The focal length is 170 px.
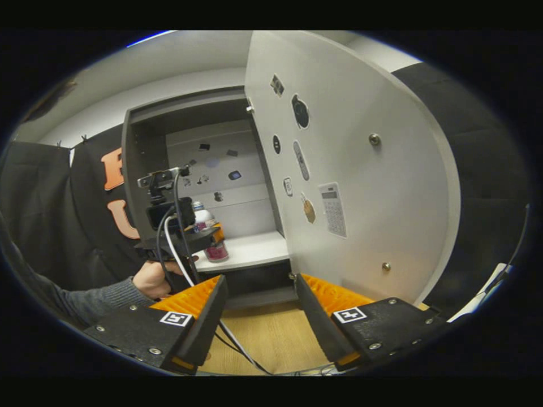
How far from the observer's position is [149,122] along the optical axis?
38.1 cm

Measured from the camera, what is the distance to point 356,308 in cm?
6.9

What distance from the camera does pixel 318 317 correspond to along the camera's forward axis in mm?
79

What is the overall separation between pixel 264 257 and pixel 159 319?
1.571ft

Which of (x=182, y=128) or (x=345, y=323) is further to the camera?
(x=182, y=128)

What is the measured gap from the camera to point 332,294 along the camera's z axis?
0.332ft

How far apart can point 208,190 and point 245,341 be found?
2.326 feet

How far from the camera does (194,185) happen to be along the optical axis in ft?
2.382

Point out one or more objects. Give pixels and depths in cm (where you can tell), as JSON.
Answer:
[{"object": "bottle", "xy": [217, 252], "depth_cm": 51.4}, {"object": "cable", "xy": [233, 347]}, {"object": "wooden tabletop", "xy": [278, 339]}]

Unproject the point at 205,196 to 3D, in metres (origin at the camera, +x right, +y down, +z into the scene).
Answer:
(-0.305, -0.041, 0.751)

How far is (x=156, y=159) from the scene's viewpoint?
52.8 centimetres

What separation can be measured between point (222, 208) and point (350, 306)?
2.514 feet

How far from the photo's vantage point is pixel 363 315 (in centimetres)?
6.0

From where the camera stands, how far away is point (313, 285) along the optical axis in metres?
0.118

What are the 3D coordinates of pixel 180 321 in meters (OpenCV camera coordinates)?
(-0.045, 0.068, 0.056)

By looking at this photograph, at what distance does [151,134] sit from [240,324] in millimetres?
826
